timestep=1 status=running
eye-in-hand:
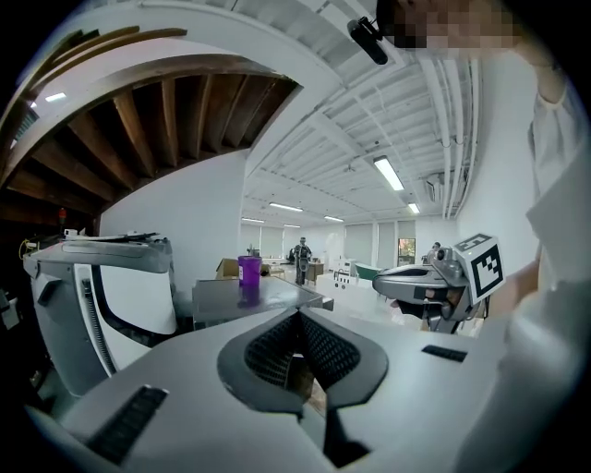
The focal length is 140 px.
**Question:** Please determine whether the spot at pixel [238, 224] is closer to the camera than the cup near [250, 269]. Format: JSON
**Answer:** {"result": false}

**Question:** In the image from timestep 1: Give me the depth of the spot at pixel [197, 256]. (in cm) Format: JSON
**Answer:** {"result_cm": 155}

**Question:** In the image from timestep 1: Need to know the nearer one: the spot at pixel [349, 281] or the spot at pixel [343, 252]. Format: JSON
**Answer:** {"result": "spot at pixel [349, 281]"}

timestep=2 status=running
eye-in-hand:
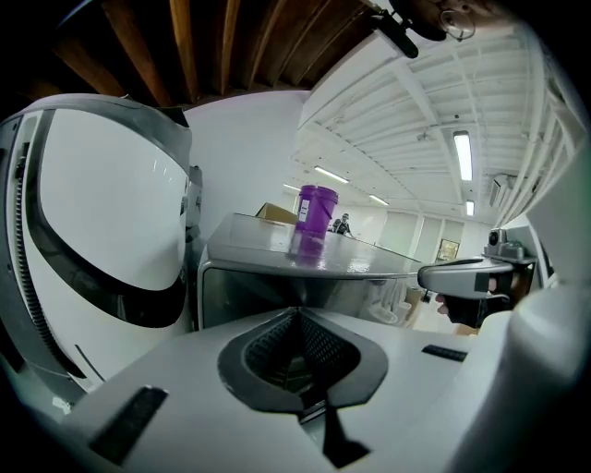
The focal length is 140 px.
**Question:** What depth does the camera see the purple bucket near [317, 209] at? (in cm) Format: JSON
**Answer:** {"result_cm": 53}

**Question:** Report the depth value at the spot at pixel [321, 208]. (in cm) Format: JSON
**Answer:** {"result_cm": 53}

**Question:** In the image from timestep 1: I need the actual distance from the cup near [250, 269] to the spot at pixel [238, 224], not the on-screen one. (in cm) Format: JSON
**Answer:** {"result_cm": 126}

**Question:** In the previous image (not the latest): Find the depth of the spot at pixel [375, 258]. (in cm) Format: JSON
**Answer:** {"result_cm": 542}

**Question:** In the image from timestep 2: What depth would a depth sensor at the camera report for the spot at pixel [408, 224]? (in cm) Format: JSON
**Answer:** {"result_cm": 478}

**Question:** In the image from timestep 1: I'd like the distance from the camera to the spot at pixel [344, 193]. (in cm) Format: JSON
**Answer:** {"result_cm": 372}

